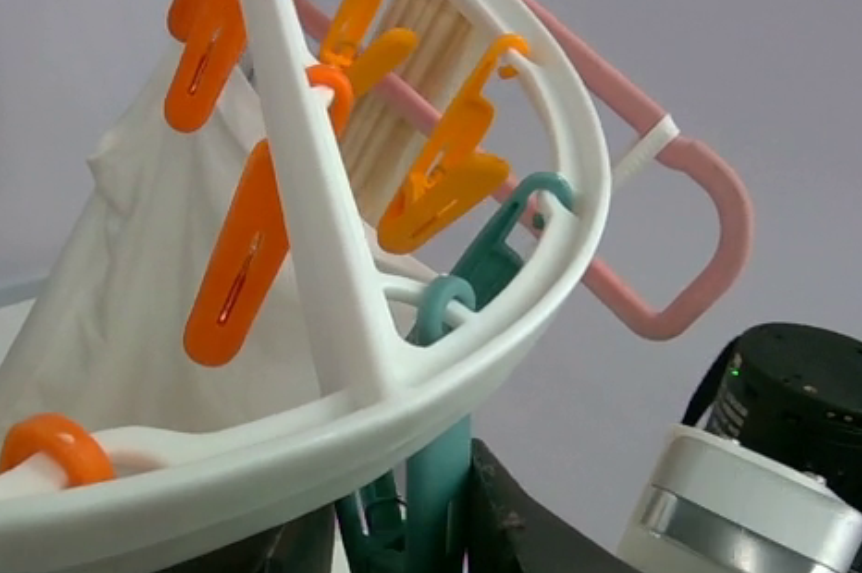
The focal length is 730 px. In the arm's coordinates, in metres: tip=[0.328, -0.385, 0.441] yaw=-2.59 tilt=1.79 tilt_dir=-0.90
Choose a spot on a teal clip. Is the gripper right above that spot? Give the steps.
Teal clip: pixel (426, 570)
Going straight down, the gripper lands at: (393, 458)
Gap right in the image ≈ 0.005 m
Gap up in the image ≈ -0.028 m
Image right, in the arm's axes = (cos(yaw), sin(yaw)) = (cos(-2.59), sin(-2.59)) = (-0.852, -0.524)
Image up, in the arm's axes = (-sin(yaw), cos(yaw)) = (0.524, -0.852)
Move = gap right × image right + gap up × image up = 0.005 × (-0.852, -0.524) + (-0.028) × (0.524, -0.852) = (-0.019, 0.021) m
Target = tip + move = (0.328, -0.385) + (-0.019, 0.021) = (0.309, -0.364) m
Distance to move = √((-0.019)² + 0.021²) = 0.028 m
Lined up (within 0.02 m)? 0.028 ≥ 0.02, so no
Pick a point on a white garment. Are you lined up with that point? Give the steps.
White garment: pixel (137, 291)
Going straight down, the gripper lands at: (393, 458)
Gap right in the image ≈ -0.086 m
Gap up in the image ≈ 0.261 m
Image right, in the arm's axes = (cos(yaw), sin(yaw)) = (cos(-2.59), sin(-2.59)) = (-0.852, -0.524)
Image up, in the arm's axes = (-sin(yaw), cos(yaw)) = (0.524, -0.852)
Move = gap right × image right + gap up × image up = -0.086 × (-0.852, -0.524) + 0.261 × (0.524, -0.852) = (0.210, -0.177) m
Target = tip + move = (0.328, -0.385) + (0.210, -0.177) = (0.538, -0.562) m
Distance to move = √(0.210² + (-0.177)²) = 0.275 m
Lined up (within 0.02 m)? 0.275 ≥ 0.02, so no
